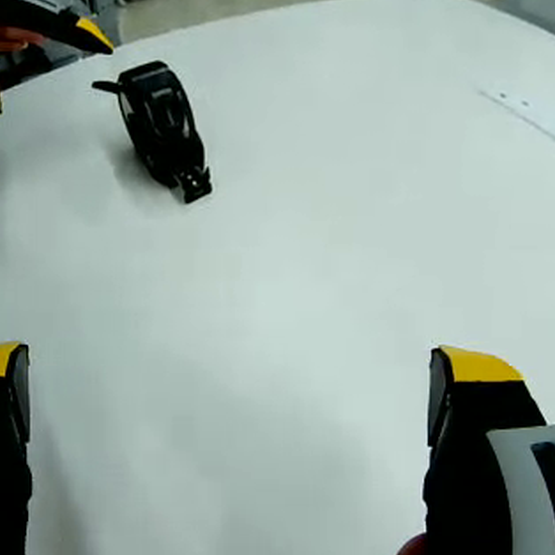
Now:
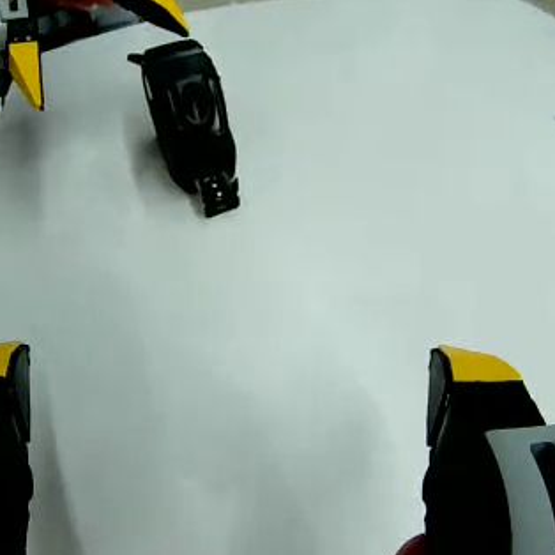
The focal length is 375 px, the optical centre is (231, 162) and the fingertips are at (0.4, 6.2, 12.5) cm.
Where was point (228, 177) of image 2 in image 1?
[200, 169]
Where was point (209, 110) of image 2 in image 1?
[180, 116]
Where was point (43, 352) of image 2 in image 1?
[43, 355]
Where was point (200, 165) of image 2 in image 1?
[176, 162]
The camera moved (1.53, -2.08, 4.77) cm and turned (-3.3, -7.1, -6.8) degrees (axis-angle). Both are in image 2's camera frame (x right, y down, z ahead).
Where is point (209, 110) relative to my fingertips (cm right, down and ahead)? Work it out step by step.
Match in image 1: (180, 116)
Lens distortion: small
With the camera's turn undone = (180, 116) rotated by (3.3, 7.1, 6.8) degrees = (234, 91)
Parallax in x = 234 - 209 = 25 px
Pixels from centre = 234 - 231 = 3 px
Depth = (focal length * move right - pixels from centre * move ahead) / parallax = (375 * 1.53 - 3 * 4.77) / 25 = (573.75 - 14.31) / 25 = 559.44 / 25 = 22.4 cm
Right of the camera = (x - centre x) * depth / focal length = (209 - 231) * 22.4 / 375 = -1.3 cm
Down from the camera = (y - centre y) * depth / focal length = (110 - 162) * 22.4 / 375 = -3.1 cm
From the fingertips = (right, down, depth) - fingertips = (-1.3, -3.1, 22.4) - (0.4, 6.2, 12.5) = (-1.7, -9.3, 9.9) cm
Would the fingertips close on that exact spot? no
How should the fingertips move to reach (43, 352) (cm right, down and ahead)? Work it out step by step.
Match in image 1: (43, 355)
Lens distortion: too large to triangulate
Depth ~ 16.6 cm
Right of the camera ~ -10.2 cm
Down from the camera ~ 10.3 cm
From the fingertips = (right, down, depth) - fingertips = (-10.2, 10.3, 16.6) - (0.4, 6.2, 12.5) = (-10.6, 4.1, 4.1) cm
Would the fingertips close on that exact spot? no
